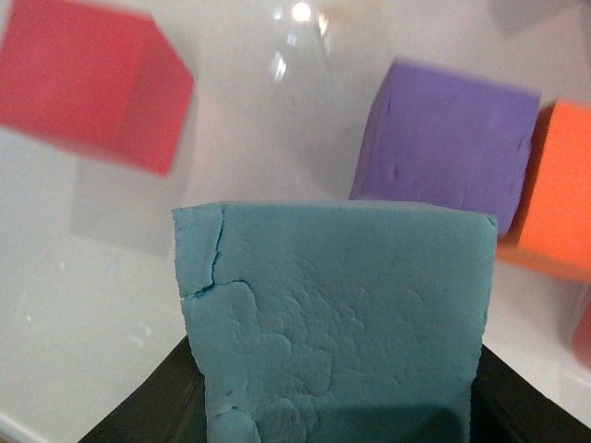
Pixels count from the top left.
The vector from the orange cube at (556, 185) to the red cube at (93, 83) has a length of 7 inches.
The vector from the spot at pixel (391, 368) to the purple cube at (443, 142) has a length of 4 inches.
The vector from the spot at pixel (329, 105) to the spot at pixel (514, 72) has a length of 4 inches.
The vector from the spot at pixel (138, 274) to the spot at pixel (284, 269) has a length of 7 inches.
The vector from the spot at pixel (22, 395) to the spot at pixel (445, 40) has a length of 12 inches.
